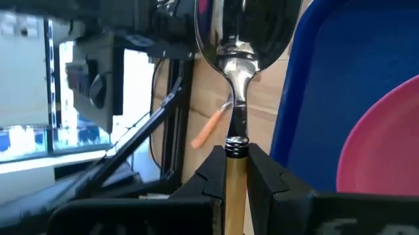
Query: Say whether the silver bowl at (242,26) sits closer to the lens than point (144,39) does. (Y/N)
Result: Y
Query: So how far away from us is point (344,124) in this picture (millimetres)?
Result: 257 mm
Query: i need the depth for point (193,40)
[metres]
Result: 0.444 m
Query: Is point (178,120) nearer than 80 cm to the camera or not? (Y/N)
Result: Y
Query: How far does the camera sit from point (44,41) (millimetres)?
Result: 2492 mm
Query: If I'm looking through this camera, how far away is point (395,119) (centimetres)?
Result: 20.8 cm
